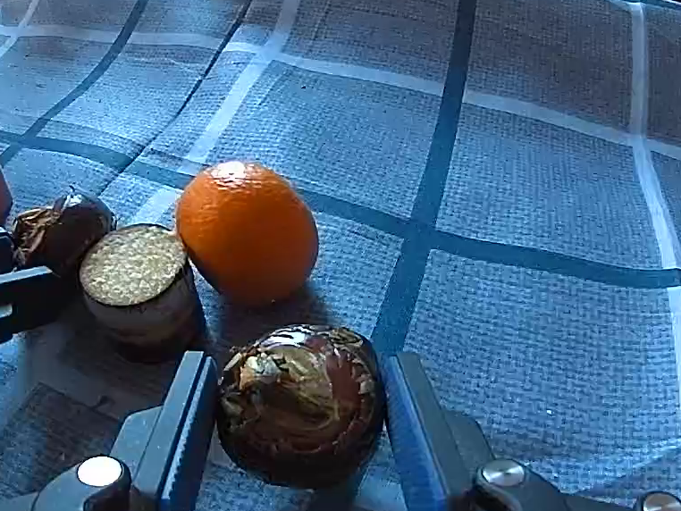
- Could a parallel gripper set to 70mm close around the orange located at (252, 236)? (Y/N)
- Y
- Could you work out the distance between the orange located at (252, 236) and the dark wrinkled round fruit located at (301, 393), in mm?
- 60mm
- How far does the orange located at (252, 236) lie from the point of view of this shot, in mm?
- About 160mm.
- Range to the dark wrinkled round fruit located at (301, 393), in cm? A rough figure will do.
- Roughly 11cm from the viewpoint.
